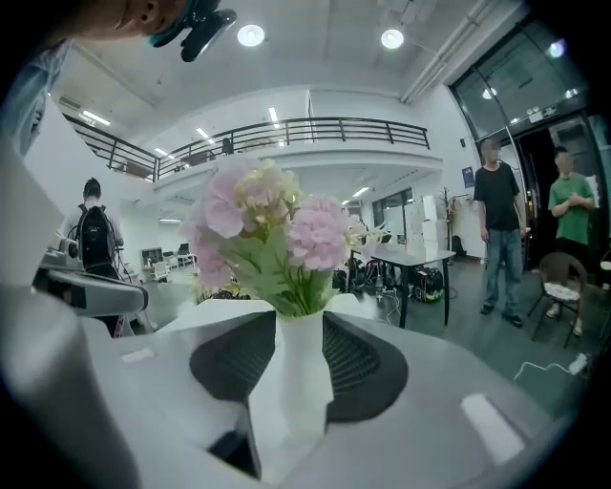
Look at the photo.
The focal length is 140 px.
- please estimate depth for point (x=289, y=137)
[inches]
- 115.1 inches
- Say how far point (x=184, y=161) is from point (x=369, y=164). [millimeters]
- 4659 millimeters
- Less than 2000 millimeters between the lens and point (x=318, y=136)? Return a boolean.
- false
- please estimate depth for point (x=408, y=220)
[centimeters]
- 383.6 centimeters
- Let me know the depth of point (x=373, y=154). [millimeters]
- 2649 millimeters
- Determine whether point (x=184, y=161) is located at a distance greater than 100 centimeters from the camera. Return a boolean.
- true
